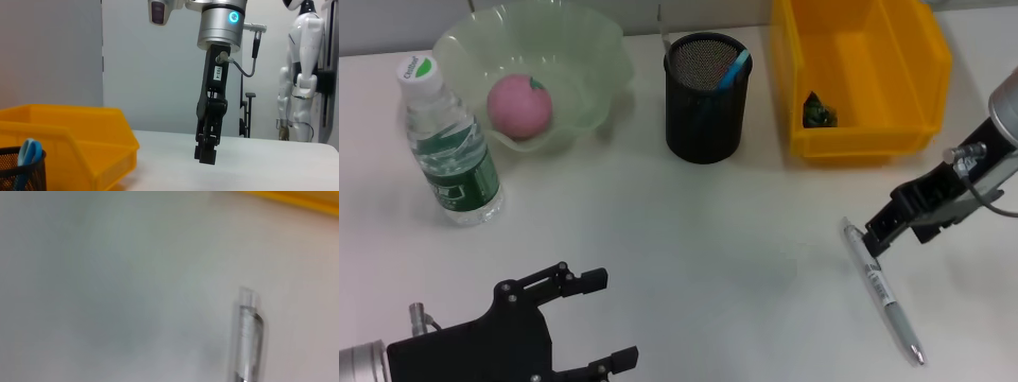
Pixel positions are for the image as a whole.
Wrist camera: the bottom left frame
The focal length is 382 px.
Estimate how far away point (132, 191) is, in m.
0.294
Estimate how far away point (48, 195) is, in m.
0.311
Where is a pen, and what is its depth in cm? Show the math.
Location: (248, 340)
Opposite edges: (238, 339), (262, 341)
Apparent size = √((262 − 238)² + (341 − 339)²) = 24 px
Actual size ≈ 1.5 cm
Depth = focal length × actual size ÷ apparent size = 382 × 1.5 ÷ 24 = 23.9 cm
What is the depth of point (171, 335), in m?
0.268
